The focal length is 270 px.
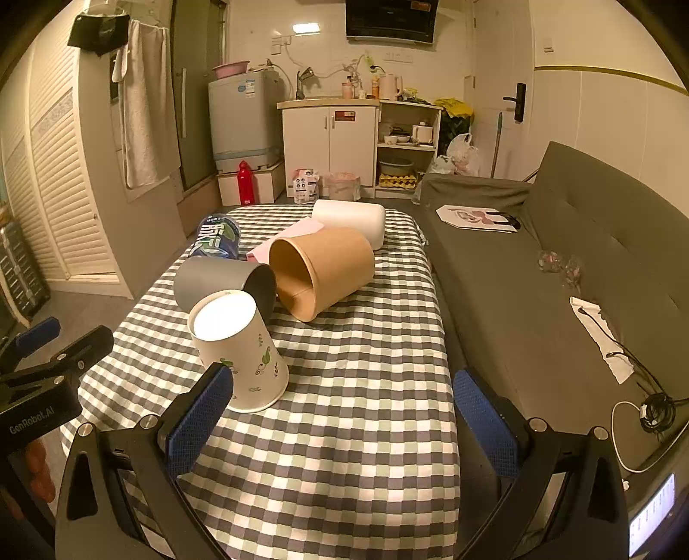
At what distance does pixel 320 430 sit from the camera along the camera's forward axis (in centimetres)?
18.4

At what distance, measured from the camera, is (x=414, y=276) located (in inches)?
13.37

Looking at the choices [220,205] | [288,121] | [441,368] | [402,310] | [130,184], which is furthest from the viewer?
[220,205]

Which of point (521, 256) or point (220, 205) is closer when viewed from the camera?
point (521, 256)

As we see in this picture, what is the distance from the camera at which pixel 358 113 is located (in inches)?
64.15

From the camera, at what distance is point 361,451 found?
170mm

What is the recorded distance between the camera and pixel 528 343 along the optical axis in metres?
0.504

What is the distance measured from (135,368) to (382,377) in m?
0.259

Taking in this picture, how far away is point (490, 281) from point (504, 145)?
1.238 meters

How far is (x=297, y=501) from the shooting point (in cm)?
13.7

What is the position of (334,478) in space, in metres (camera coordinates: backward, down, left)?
(-0.153, 0.133, 0.007)

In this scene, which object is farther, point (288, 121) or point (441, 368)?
point (288, 121)

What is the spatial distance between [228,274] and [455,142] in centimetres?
214.4

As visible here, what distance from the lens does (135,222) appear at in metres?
1.029

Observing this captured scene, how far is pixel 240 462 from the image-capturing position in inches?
6.16

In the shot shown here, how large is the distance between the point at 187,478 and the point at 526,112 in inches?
72.04

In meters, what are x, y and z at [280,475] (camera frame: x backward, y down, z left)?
(-0.152, 0.133, 0.046)
